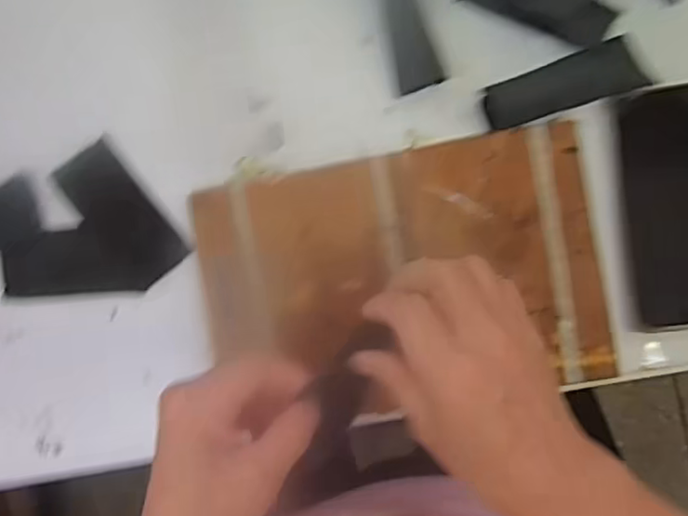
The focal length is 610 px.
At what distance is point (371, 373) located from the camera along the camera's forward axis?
30.0 cm

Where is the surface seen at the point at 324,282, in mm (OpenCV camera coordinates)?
(-15, 18, 432)

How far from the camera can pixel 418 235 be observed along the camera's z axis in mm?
433

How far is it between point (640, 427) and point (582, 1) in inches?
38.06

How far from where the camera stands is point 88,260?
1.480 feet

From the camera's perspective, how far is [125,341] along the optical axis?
0.445 meters

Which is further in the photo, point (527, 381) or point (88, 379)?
point (88, 379)

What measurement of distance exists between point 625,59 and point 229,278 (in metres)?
0.306

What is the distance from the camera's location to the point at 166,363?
439 mm

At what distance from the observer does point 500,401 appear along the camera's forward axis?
0.262m

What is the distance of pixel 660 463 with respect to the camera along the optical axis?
1.178 m

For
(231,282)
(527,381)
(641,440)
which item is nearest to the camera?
(527,381)

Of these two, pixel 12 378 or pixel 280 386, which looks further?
pixel 12 378

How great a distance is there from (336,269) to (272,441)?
0.179m

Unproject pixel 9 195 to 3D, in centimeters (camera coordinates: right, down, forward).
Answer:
(-26.3, -4.9, 45.6)

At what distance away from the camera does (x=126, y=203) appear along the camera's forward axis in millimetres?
452

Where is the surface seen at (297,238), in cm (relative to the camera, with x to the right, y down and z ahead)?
(-3.4, -1.3, 43.7)

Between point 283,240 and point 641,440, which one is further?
point 641,440

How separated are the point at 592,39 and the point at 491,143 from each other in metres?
0.095

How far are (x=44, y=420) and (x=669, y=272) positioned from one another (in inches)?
20.61

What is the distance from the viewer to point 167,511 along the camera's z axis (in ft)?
0.836

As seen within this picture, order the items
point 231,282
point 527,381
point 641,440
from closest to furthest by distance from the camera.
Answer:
point 527,381
point 231,282
point 641,440

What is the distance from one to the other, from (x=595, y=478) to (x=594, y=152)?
24.4 centimetres
